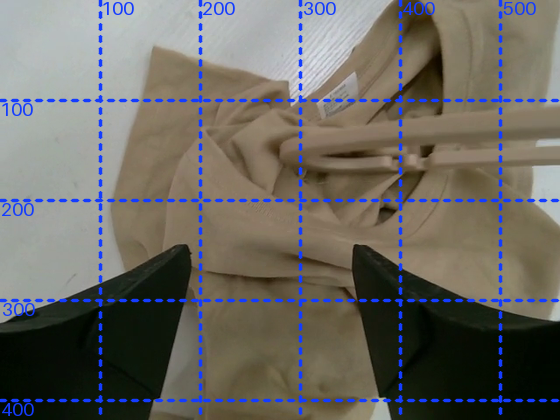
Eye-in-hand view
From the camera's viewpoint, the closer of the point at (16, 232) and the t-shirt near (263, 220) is the t-shirt near (263, 220).
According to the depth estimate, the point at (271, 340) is 19.1 cm from the camera.
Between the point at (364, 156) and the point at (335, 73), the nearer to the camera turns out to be the point at (364, 156).
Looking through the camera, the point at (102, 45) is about 24.0 cm away.
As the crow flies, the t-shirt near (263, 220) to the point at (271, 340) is 6.8 cm.
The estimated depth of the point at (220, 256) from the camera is 18.8 cm.
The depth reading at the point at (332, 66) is 24.4 cm.
